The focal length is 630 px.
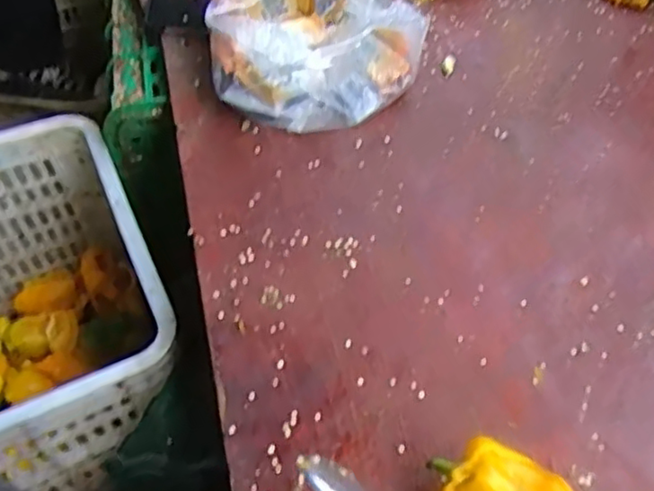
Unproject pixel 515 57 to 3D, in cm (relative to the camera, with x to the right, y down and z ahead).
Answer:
(23.3, -23.2, 75.6)

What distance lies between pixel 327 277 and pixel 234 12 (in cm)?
34.2

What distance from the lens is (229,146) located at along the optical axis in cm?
65.6

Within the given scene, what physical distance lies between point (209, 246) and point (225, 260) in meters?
0.02

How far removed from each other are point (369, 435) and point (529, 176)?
31.6 centimetres

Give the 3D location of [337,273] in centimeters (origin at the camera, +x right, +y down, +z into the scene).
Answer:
(1.0, 2.4, 55.3)

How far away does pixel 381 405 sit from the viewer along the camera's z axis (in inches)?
18.81

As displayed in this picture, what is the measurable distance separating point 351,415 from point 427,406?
0.06 m

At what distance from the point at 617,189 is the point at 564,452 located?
0.934ft

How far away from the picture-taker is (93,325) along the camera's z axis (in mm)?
888

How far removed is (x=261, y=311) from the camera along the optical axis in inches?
20.84

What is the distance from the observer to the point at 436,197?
610 millimetres

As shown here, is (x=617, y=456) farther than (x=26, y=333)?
No

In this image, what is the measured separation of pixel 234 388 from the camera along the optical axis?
1.616 ft

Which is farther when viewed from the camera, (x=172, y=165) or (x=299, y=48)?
(x=172, y=165)

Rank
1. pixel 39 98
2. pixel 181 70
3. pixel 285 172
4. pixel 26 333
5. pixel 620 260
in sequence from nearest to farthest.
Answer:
pixel 620 260, pixel 285 172, pixel 181 70, pixel 26 333, pixel 39 98

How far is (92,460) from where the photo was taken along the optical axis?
2.167ft

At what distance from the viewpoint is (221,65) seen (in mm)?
666

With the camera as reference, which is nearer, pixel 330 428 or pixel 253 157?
pixel 330 428

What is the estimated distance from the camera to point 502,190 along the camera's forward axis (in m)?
0.61

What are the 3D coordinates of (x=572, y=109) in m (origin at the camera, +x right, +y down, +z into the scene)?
(0.280, -0.155, 0.694)

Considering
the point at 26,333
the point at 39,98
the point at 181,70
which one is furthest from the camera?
the point at 39,98

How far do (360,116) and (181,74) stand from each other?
221 mm
